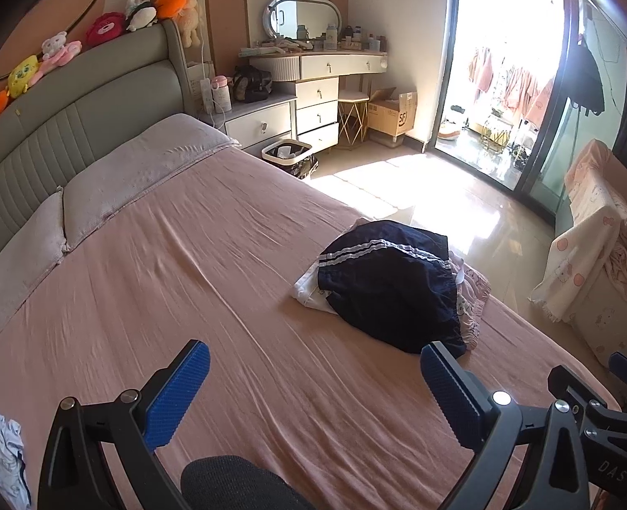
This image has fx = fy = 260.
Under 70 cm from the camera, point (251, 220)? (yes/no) Yes.
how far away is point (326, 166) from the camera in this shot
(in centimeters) About 161 cm.
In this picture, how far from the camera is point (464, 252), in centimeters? About 114 cm.
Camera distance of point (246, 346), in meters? About 0.39 m.
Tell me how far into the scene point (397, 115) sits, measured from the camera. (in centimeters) About 150 cm.
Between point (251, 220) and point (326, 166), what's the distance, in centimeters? About 116 cm.
